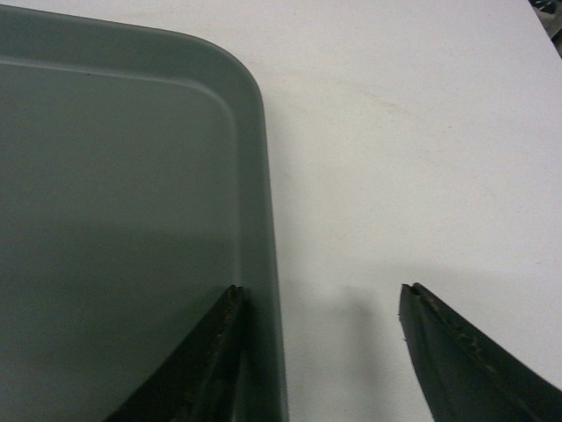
Need the farther of the point at column 474, row 233 and the point at column 241, row 250 from the camera. Use a full sentence.

Comparing the point at column 474, row 233 with the point at column 241, row 250, the object at greater depth is the point at column 474, row 233.

depth of the point at column 516, row 128
I need it in cm. Use a full sentence.

Relative to the camera, the point at column 516, row 128 sits at a depth of 18.0 cm.

Range to the point at column 542, row 65? I need it in cm. Use a full sentence.

The camera sees the point at column 542, row 65 at a depth of 21.8 cm.

So how far away from us is the point at column 320, row 201 in this picture? I need it in cm. Use a full sentence.

From where the picture was taken, the point at column 320, row 201 is about 13.2 cm away.

Am I right that the point at column 216, row 225 is closer to the camera than the point at column 394, row 118, or not?

yes

